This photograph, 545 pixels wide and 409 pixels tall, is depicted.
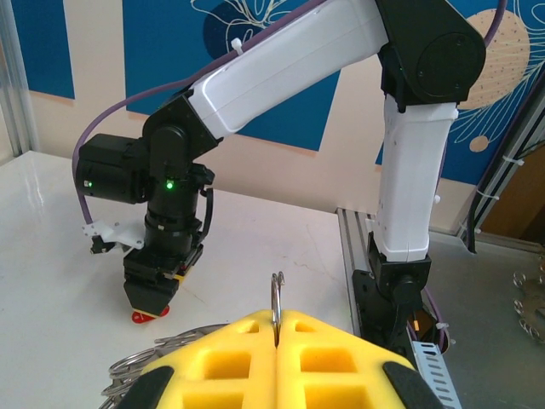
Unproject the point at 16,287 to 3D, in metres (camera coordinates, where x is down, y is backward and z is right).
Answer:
(0.112, -0.445, -0.344)

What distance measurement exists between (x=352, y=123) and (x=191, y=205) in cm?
42.8

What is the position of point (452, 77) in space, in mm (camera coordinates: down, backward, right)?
(-106, -280, 152)

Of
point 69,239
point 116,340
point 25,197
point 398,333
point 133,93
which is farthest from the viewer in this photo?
point 133,93

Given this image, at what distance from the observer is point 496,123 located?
0.650m

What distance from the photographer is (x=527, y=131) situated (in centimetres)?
62.5

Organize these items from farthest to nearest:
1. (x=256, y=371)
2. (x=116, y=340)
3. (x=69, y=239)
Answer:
(x=69, y=239) → (x=116, y=340) → (x=256, y=371)

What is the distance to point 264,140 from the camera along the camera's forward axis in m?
0.709

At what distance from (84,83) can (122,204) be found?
0.900 ft

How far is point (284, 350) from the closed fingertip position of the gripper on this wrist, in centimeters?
2.4

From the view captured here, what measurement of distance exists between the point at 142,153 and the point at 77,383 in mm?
259

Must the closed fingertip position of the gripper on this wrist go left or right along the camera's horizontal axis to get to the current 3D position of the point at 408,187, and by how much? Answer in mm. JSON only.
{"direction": "right", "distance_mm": 145}

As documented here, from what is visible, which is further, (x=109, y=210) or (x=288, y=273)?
(x=109, y=210)

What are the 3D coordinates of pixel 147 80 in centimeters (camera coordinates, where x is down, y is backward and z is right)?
(-24.8, -67.0, -25.2)

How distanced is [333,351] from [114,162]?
32.7cm

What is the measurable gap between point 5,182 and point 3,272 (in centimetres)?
25.4

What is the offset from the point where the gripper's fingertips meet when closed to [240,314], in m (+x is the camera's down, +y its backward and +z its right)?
(0.122, -0.382, -0.048)

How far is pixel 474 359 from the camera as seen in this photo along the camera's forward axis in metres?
0.483

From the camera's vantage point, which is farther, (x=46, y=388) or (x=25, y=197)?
(x=25, y=197)

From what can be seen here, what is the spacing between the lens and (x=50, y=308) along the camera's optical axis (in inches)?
16.84

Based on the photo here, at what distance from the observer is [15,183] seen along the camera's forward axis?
63.1 cm

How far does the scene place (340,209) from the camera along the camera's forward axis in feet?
2.530

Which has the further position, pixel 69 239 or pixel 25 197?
pixel 25 197

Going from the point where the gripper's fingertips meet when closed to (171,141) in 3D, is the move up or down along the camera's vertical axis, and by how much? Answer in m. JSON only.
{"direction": "up", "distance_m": 0.093}

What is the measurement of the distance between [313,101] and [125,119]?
40.2 cm

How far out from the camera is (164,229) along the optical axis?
36.6 cm

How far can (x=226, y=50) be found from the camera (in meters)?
0.627
